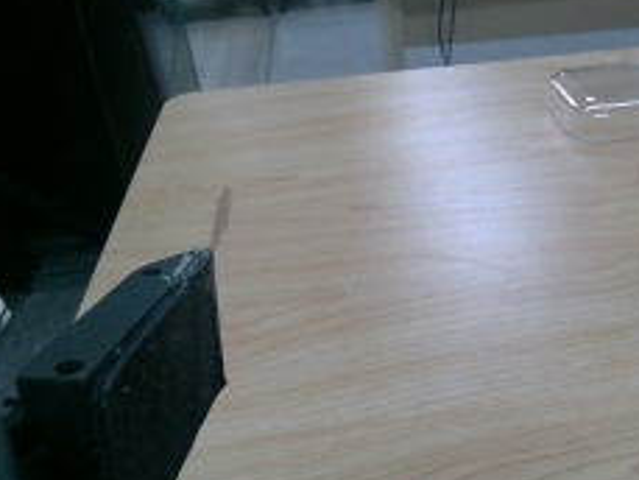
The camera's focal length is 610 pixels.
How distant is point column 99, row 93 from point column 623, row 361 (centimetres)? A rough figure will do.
About 127 cm apart.
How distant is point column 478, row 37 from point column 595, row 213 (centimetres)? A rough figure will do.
About 129 cm apart.
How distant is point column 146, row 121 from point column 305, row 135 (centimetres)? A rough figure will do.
About 104 cm apart.
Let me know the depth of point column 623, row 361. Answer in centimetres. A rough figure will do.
That's 27 cm.
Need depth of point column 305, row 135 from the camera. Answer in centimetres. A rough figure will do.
53 cm, roughly.
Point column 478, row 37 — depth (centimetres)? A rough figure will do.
Looks like 154 cm.
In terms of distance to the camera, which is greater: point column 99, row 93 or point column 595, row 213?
Point column 99, row 93.
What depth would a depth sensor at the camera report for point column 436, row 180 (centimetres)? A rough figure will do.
Depth: 44 cm.
